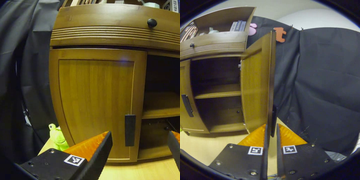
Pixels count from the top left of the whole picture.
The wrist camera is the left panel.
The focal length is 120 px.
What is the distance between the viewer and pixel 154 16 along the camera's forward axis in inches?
7.66

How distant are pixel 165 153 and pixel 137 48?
1.629 feet

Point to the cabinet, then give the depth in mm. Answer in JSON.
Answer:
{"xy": [134, 69], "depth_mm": 253}

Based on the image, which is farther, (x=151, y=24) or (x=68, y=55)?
(x=68, y=55)

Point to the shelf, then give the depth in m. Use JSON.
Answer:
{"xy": [167, 107], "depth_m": 0.311}

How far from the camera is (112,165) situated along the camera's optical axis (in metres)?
0.44

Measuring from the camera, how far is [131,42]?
0.23 m

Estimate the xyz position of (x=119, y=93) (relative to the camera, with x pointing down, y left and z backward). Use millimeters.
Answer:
(9, -76, -283)

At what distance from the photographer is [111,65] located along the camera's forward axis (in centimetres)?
26.4

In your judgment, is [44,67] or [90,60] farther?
[44,67]

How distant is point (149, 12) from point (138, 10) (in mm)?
30

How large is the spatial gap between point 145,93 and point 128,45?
33.2cm

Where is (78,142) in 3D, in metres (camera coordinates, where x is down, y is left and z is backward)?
(0.221, 0.066, -0.397)

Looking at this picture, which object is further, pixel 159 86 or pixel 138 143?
pixel 159 86

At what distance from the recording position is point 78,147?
0.382 ft

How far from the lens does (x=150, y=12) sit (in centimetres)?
19.5

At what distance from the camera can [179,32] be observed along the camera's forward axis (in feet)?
0.61

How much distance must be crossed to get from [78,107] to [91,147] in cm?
21.6

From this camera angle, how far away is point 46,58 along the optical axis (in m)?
0.65
